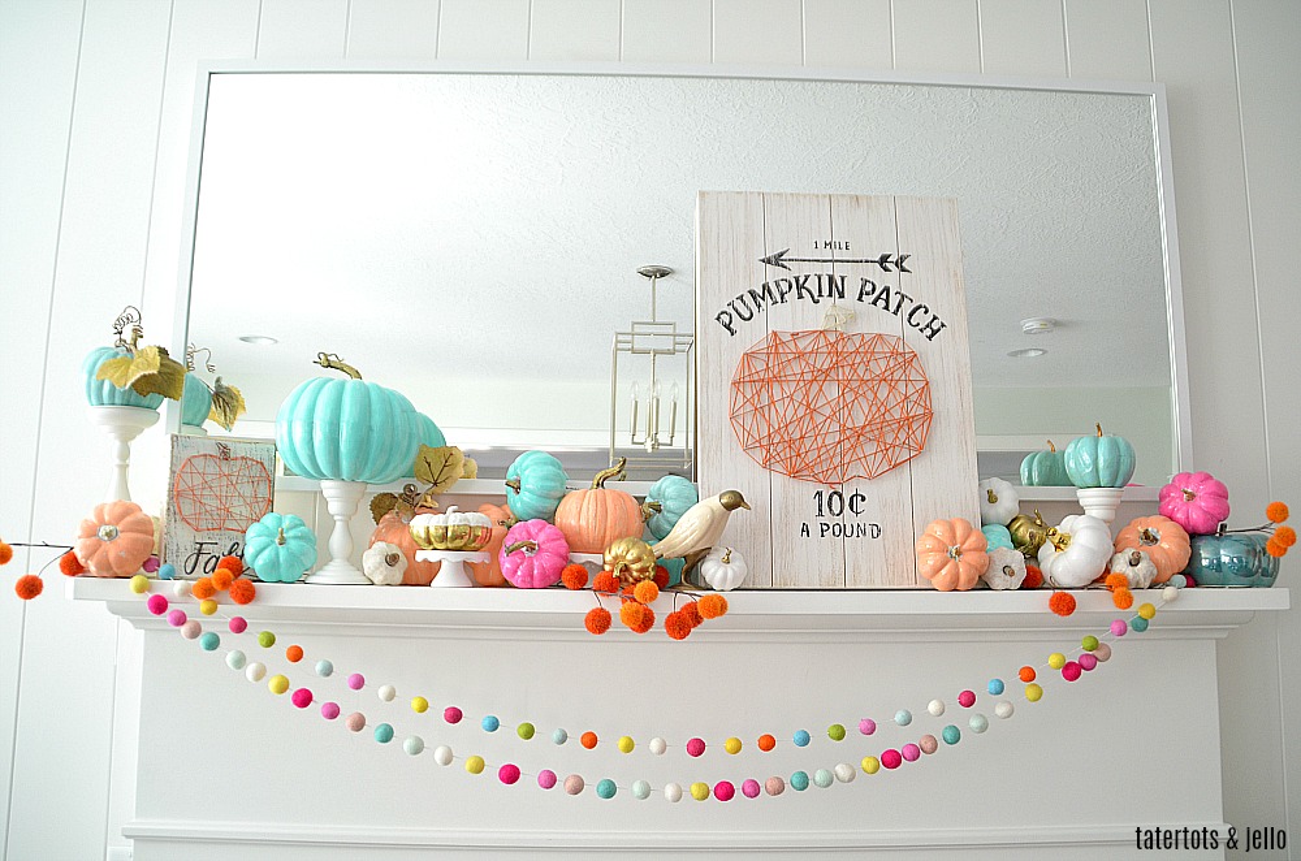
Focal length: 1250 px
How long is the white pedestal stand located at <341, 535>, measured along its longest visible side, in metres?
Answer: 0.15 metres
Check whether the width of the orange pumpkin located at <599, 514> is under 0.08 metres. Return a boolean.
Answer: False
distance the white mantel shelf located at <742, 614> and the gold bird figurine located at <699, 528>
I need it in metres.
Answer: 0.19 metres
